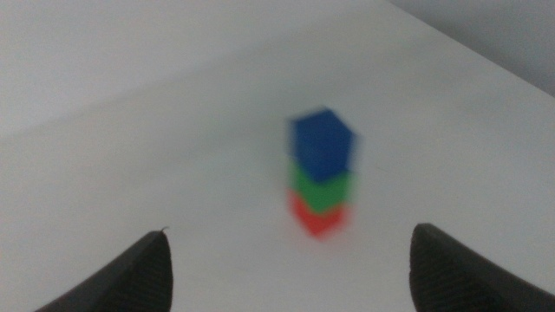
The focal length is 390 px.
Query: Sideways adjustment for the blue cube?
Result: It's 0.042 metres right.
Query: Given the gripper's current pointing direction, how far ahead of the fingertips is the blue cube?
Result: It's 0.268 metres.
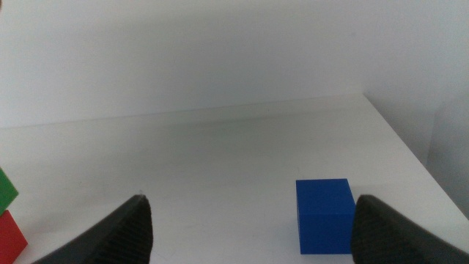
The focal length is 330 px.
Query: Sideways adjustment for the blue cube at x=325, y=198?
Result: It's 0.075 metres right.
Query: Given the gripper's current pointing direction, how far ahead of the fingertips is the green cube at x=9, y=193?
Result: It's 0.198 metres.
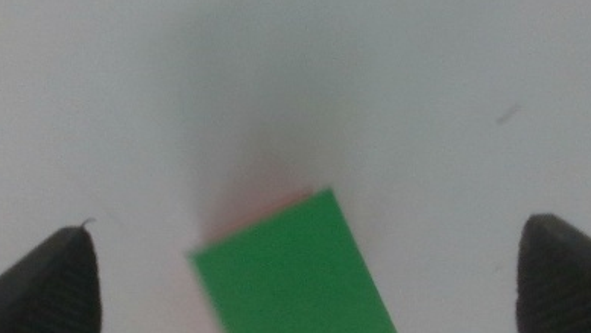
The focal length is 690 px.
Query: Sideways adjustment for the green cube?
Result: It's 0.002 metres left.
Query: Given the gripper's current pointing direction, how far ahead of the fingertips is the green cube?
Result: It's 0.070 metres.
